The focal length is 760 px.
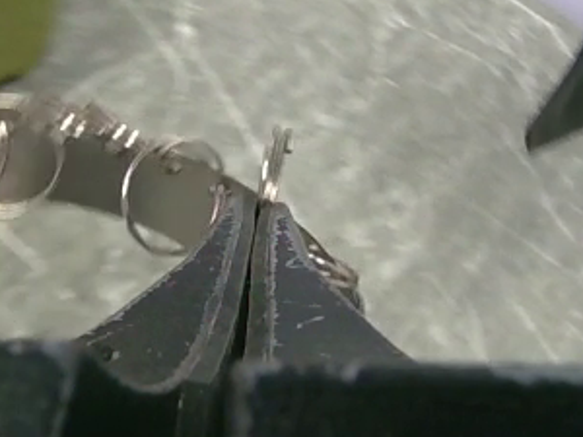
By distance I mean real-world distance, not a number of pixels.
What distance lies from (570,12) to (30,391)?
2.986 feet

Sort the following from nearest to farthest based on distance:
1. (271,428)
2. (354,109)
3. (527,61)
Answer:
(271,428) → (354,109) → (527,61)

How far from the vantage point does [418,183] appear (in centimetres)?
61.0

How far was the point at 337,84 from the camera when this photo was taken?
646 millimetres

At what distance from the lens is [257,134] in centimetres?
58.9

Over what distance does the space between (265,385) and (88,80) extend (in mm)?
568

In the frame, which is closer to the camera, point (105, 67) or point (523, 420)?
point (523, 420)

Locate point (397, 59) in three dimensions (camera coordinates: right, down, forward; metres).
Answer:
(0.097, -0.146, 0.687)

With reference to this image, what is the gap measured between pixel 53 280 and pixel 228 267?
1.301ft

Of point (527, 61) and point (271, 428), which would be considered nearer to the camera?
point (271, 428)

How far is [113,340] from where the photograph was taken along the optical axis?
0.269 ft

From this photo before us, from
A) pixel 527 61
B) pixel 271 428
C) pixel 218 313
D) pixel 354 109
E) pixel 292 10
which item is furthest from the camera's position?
pixel 527 61

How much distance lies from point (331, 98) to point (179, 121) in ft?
0.45

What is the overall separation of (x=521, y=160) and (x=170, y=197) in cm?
54.5

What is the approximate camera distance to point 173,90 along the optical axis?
1.934ft

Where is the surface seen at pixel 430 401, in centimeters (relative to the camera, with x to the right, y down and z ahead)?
(0.6, 0.8, 3.4)

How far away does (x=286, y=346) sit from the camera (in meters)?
0.08

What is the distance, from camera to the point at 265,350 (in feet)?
0.27

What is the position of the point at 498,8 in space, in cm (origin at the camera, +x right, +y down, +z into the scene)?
(21.7, -22.0, 77.8)

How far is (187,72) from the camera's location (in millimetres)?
604

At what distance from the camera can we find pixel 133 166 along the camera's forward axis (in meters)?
0.17

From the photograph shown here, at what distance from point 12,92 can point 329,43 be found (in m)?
0.28

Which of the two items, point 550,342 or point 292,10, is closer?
point 550,342
